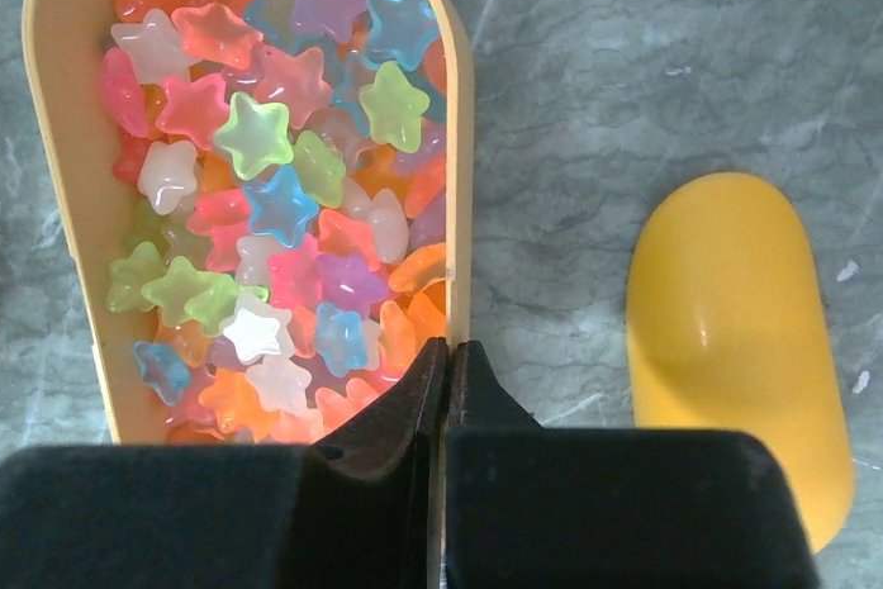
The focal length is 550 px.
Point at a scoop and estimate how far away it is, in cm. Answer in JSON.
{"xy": [735, 336], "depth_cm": 14.9}
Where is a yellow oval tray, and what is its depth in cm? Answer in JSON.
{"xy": [461, 171], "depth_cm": 13.1}
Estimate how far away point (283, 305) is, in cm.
15.3
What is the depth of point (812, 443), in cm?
14.8
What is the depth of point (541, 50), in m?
0.15
